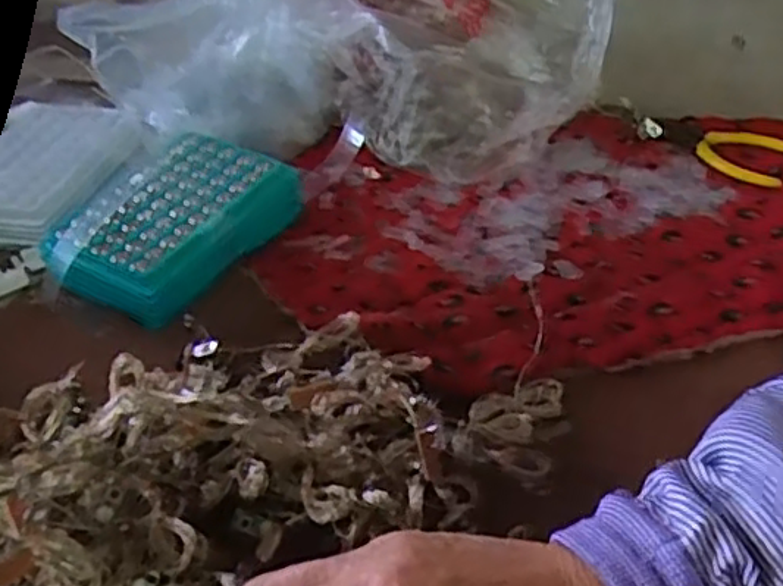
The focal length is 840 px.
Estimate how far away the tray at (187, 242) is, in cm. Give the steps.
Endpoints: (81, 297), (260, 153)
Real size: about 14.1 cm
Apparent size = sqrt((260 - 81)^2 + (297 - 153)^2) = 230 px
Depth = focal length * real size / apparent size = 840 * 14.1 / 230 = 51.5 cm
